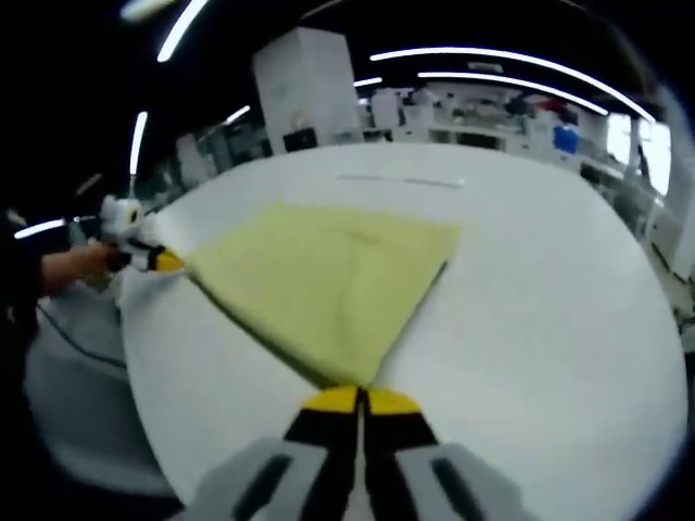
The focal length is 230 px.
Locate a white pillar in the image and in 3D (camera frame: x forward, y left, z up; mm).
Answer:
(310, 87), at (1971, 555, 2320)

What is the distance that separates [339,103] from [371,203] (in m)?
3.07

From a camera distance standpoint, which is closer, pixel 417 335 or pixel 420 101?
pixel 417 335

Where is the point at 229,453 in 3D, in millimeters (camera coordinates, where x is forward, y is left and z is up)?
(103, 85, -116)

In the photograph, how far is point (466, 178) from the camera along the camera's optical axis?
1.369 ft

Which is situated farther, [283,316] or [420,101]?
[420,101]

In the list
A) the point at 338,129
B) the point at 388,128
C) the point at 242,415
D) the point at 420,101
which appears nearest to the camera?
the point at 242,415

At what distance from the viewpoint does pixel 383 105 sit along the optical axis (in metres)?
1.90

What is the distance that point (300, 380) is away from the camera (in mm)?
144

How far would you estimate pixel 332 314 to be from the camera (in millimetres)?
170

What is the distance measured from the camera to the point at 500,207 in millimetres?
298

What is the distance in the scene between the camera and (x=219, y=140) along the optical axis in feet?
14.08

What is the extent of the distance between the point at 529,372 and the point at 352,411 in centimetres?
12.4

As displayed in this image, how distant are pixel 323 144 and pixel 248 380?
2.95 m

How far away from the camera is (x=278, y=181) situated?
0.63 meters

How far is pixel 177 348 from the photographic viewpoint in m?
0.18

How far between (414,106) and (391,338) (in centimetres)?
254.0

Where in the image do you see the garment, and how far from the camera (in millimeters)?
(326,271), 212 millimeters

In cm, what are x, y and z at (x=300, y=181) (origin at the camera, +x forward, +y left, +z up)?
(57.3, 15.4, 27.1)
